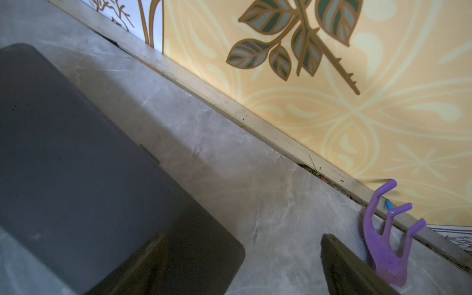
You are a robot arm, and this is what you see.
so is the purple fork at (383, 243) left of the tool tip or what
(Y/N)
N

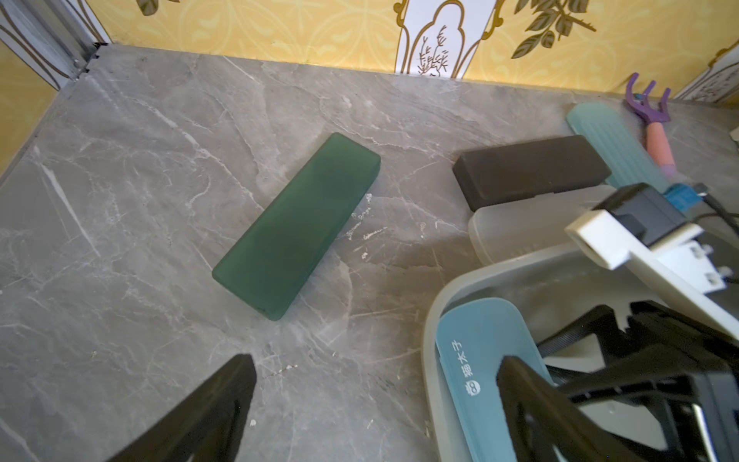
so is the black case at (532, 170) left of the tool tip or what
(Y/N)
N

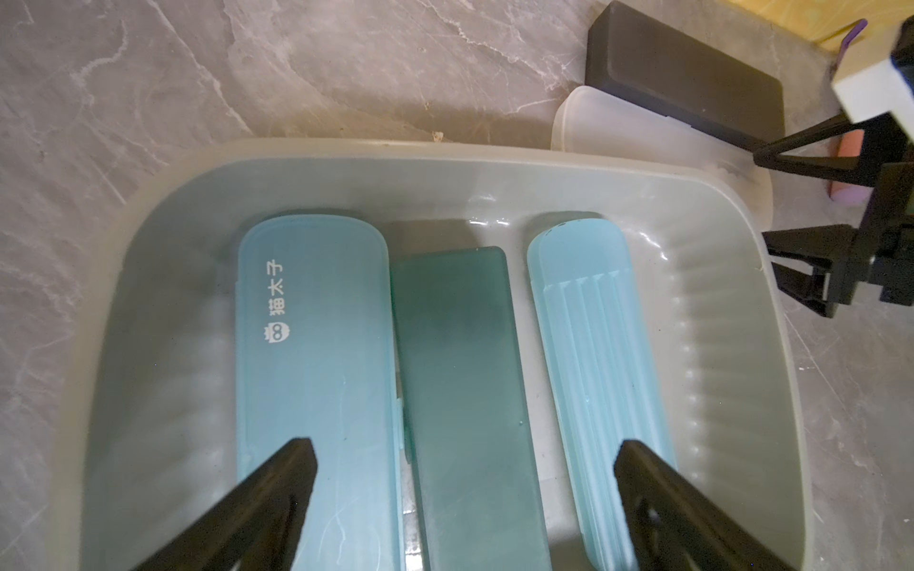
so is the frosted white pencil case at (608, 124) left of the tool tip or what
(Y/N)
N

